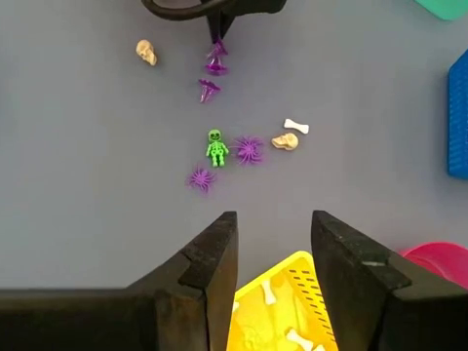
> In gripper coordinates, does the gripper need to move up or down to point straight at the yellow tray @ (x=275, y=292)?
down
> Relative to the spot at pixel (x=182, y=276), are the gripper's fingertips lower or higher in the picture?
higher
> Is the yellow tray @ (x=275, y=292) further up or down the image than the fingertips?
down
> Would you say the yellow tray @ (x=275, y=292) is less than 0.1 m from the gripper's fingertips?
no
